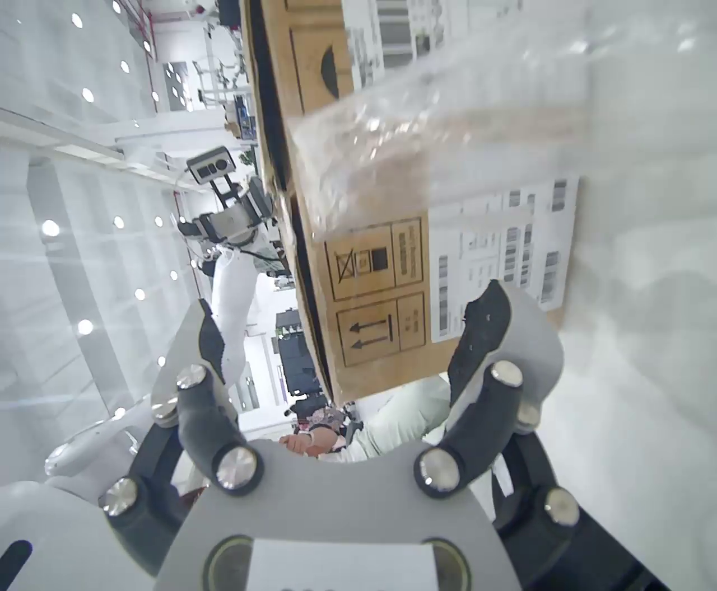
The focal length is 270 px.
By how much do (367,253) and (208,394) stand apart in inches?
3.22

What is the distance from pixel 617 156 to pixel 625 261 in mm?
55

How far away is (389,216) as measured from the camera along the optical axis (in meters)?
0.12

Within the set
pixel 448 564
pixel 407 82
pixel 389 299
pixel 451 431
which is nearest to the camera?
pixel 448 564

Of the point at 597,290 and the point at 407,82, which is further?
the point at 597,290

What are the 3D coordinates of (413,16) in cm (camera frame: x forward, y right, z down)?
(9.7, 2.7, -10.5)

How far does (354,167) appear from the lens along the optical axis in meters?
0.10

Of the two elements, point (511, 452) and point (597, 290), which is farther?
point (597, 290)

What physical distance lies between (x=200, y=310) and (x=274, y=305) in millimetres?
6455

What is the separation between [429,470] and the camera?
0.05 m

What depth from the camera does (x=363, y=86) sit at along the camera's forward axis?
0.333 ft

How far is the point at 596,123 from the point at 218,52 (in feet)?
23.23

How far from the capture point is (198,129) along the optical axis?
5.43 m

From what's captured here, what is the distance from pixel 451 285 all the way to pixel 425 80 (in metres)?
0.09

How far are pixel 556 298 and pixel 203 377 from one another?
19.9cm

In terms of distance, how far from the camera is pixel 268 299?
6.37m

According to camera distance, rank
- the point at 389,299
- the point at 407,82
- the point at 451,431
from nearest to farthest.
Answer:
the point at 451,431 → the point at 407,82 → the point at 389,299

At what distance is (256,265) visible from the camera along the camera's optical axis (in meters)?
0.56

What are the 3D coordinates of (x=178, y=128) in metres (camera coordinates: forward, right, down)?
(5.294, -3.429, -3.207)

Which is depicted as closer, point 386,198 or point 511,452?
point 511,452

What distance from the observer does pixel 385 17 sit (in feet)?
0.31

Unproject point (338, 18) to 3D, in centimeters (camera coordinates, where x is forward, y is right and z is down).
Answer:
(9.2, -0.3, -9.8)

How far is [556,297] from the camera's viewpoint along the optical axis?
16.4cm
